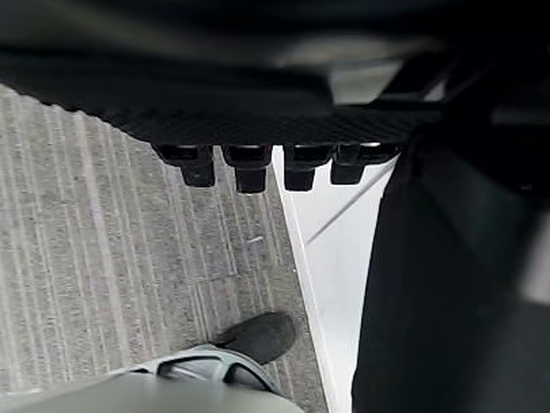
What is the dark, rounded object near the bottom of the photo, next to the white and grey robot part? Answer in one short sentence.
It looks like a dark shoe.
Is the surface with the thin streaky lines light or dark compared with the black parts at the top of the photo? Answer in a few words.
Lighter
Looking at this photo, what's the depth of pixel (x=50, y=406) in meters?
0.074 m
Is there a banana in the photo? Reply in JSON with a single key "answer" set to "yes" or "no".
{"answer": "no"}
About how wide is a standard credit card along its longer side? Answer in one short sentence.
A standard credit card is about 8.6 centimetres along its longer side.
